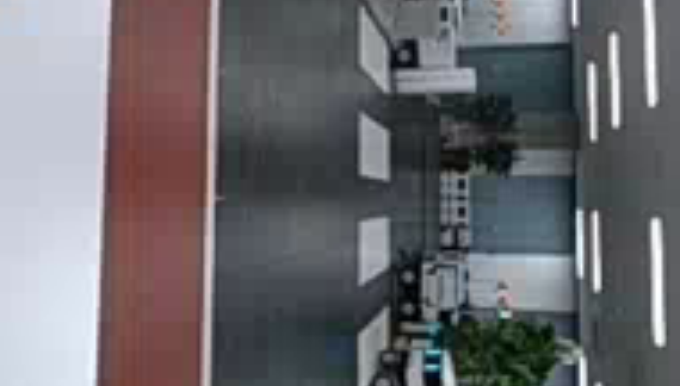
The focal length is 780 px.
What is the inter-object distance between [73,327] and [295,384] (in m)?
4.260

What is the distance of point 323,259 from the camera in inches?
210.31

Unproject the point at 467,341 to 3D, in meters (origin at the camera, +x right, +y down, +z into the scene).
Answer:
(1.390, 1.658, 9.251)

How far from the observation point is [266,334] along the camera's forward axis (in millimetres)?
4003

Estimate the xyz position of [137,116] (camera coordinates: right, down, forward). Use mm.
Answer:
(-665, -251, 2479)

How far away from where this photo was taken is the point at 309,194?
4937mm

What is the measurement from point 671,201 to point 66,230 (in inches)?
314.71

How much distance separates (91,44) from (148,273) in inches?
85.67

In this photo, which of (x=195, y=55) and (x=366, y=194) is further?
(x=366, y=194)

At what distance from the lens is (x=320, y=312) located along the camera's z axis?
17.270 ft

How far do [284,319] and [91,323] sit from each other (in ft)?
12.838

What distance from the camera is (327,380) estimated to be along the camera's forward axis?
5.439 metres

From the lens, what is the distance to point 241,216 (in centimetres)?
358.1

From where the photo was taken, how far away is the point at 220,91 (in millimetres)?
3257

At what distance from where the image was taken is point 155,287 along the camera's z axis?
2.650 metres

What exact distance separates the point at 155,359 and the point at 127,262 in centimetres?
42.3

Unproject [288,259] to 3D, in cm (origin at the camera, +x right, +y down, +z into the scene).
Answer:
(-30.5, 36.6, 441.9)

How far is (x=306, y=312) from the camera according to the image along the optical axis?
4813mm

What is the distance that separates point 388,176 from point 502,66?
4.425 metres
